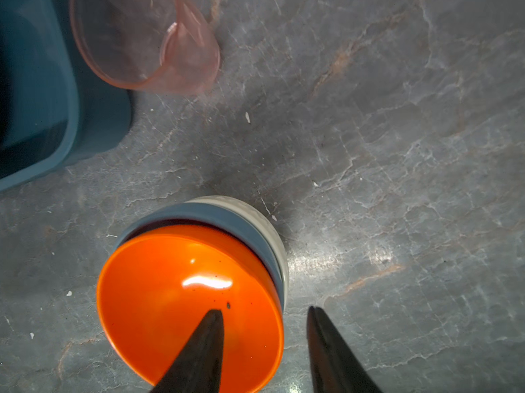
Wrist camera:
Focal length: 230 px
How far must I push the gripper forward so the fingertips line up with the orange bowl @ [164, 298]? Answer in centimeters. 5.3 cm
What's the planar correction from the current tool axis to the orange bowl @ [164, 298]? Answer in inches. 2.8 in to the left; 2.1 in down
